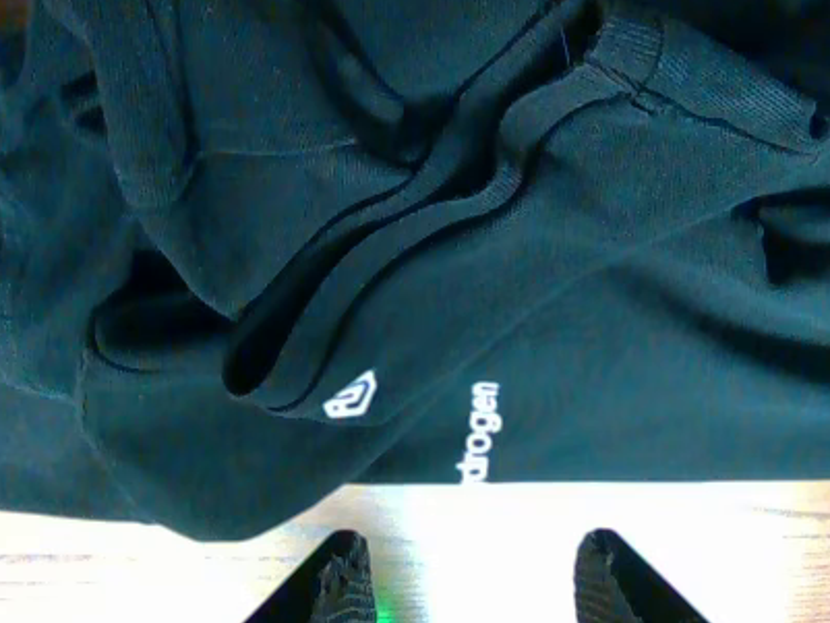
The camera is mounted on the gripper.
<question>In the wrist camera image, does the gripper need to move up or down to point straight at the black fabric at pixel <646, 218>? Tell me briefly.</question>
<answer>Go up.</answer>
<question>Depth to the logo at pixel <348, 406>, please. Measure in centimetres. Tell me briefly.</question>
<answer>Approximately 20.2 cm.</answer>
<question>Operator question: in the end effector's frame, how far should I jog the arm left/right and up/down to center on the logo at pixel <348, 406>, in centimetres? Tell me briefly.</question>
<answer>It's 3.7 cm to the left and 3.9 cm down.</answer>
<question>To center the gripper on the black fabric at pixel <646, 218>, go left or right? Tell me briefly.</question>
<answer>I'd say right.</answer>
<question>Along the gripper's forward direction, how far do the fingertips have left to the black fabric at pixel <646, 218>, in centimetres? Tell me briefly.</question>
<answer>Roughly 10.4 cm ahead of the tips.</answer>
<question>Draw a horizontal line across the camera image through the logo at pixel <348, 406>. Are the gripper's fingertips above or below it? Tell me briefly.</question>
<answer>The gripper's fingertips appear below the logo at pixel <348, 406> in the camera image.</answer>
